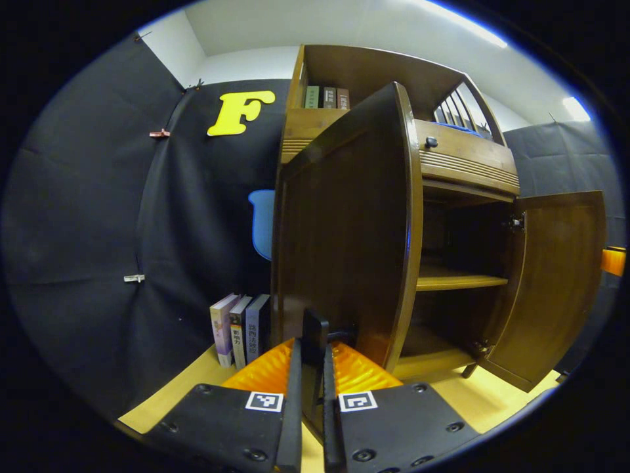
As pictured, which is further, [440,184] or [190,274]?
[190,274]

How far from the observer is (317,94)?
56.9cm

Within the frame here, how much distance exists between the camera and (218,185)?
772 mm

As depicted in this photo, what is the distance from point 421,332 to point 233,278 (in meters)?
0.782

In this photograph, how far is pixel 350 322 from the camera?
0.152m

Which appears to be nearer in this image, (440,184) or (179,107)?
(440,184)

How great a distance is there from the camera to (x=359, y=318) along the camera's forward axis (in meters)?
0.142

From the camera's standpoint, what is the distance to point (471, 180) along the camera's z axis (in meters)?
0.327

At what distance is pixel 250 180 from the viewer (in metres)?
0.784

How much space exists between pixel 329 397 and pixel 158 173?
3.378 feet

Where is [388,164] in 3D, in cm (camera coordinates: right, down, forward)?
(4.9, -5.4, 12.5)

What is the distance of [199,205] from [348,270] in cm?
80.0

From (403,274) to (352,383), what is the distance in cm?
7.3

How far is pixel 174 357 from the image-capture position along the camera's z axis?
72.2 centimetres

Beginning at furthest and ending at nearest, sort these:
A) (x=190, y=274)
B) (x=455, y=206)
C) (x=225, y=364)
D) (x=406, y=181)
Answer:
(x=190, y=274) > (x=455, y=206) > (x=225, y=364) > (x=406, y=181)

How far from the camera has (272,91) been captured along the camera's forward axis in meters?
0.795

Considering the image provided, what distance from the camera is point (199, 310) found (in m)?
0.786

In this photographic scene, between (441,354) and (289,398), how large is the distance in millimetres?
657

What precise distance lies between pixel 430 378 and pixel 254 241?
0.807 m

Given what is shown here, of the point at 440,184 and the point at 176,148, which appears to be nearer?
the point at 440,184

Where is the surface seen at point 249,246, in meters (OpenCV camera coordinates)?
(-0.260, 0.042, 0.798)

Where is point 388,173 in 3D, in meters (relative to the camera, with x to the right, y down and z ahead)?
(0.048, -0.047, 0.127)

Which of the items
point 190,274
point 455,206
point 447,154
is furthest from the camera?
point 190,274
